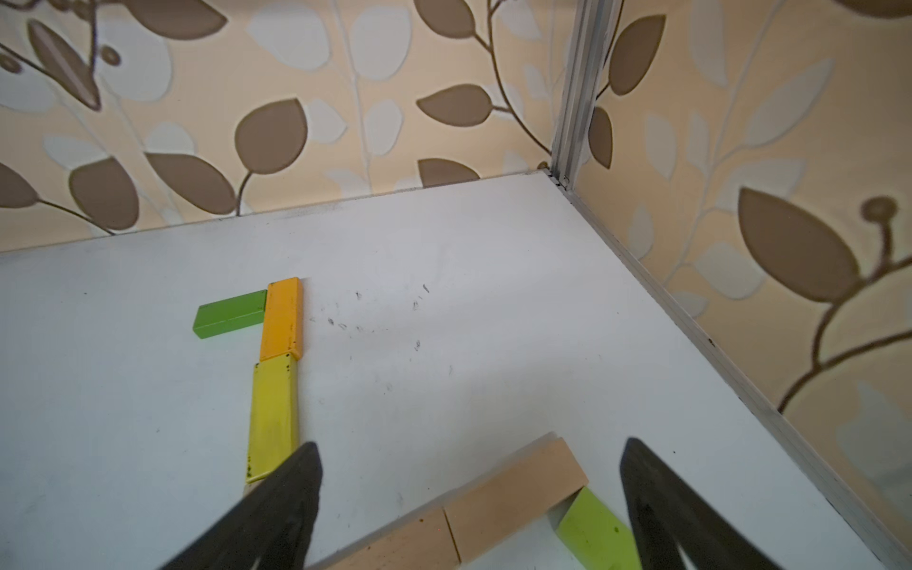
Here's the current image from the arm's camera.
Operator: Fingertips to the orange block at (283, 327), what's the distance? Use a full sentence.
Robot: The straight-line distance between the gripper tips and the orange block at (283, 327) is 10.2 inches.
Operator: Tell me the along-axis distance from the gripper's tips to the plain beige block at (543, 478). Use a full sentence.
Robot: For the fingertips to be even with the plain beige block at (543, 478), the arm must advance 3.0 inches.
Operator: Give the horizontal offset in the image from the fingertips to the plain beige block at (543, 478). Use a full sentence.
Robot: The horizontal offset in the image from the tool tip to the plain beige block at (543, 478) is 2.1 inches to the right.
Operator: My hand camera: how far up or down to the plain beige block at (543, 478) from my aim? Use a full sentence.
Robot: According to the wrist camera, the plain beige block at (543, 478) sits relative to the claw's center line at 4.7 inches down.
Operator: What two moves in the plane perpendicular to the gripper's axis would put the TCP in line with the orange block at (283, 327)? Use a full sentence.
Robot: The alignment correction needed for the orange block at (283, 327) in the gripper frame is 6.6 inches to the left and 3.2 inches down.
